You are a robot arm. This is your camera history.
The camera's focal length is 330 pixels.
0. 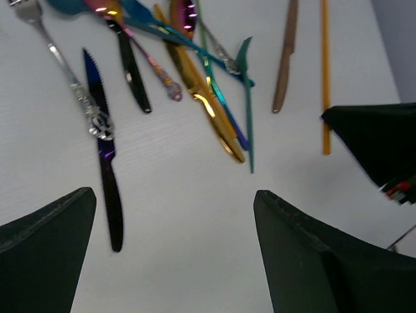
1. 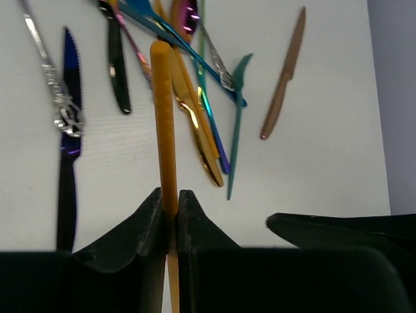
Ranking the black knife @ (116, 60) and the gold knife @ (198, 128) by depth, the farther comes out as the gold knife.
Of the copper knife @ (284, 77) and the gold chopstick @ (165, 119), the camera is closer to the gold chopstick.
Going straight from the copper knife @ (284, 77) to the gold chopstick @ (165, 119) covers thirty-eight centimetres.
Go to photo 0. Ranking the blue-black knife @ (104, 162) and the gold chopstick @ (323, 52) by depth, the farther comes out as the gold chopstick.
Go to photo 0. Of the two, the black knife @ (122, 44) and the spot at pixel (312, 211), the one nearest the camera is the black knife @ (122, 44).
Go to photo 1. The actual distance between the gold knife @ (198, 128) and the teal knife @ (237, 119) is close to six centimetres.
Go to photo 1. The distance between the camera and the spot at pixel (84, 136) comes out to twenty-nine centimetres.
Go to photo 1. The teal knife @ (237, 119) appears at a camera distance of forty centimetres.
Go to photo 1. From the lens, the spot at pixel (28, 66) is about twenty-seven centimetres away.
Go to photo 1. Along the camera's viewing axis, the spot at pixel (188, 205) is twelve centimetres out.
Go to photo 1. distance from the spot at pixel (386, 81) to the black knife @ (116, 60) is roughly fifty-five centimetres
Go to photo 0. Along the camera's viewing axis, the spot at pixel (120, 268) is thirty-three centimetres out.
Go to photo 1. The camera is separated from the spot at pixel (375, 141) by sixty centimetres.
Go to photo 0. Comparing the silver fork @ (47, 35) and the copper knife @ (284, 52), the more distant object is the copper knife.
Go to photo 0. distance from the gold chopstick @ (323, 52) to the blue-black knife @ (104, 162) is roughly thirty-nine centimetres
